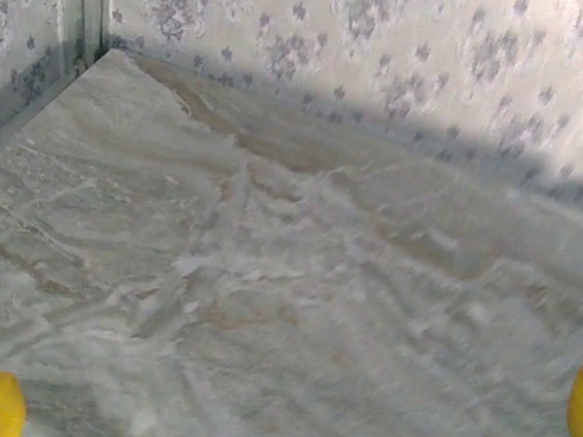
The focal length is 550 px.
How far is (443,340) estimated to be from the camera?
0.366 metres

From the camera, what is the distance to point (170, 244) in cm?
36.6

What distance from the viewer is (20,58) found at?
1.522 ft

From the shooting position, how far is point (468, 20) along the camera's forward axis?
17.89 inches

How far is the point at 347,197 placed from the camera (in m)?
0.444

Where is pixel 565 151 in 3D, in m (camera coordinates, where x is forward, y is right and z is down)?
(0.511, 0.258, -0.063)

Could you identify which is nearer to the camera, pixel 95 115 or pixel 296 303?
pixel 296 303

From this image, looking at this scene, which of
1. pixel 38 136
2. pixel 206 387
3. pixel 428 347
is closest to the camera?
pixel 206 387

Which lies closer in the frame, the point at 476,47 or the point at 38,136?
the point at 38,136

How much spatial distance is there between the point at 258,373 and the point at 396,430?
8.4 centimetres

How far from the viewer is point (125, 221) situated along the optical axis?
0.370 meters

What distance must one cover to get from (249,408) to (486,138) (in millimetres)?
353

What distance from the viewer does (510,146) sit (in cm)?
51.9

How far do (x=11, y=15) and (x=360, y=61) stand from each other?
30.1 centimetres

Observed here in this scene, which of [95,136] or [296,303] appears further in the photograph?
[95,136]

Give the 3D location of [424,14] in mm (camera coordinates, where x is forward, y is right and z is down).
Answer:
(460, 114, -175)

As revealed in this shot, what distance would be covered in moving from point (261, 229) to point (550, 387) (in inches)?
8.63

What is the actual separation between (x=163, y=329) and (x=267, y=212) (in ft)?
0.413

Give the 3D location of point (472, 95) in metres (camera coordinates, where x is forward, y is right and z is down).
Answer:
(0.496, 0.166, -0.113)

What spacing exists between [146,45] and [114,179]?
0.207 m

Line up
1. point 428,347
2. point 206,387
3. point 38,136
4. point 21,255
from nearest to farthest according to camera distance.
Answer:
point 206,387, point 21,255, point 428,347, point 38,136

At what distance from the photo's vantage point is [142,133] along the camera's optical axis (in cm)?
43.7

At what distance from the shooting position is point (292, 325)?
0.345 metres
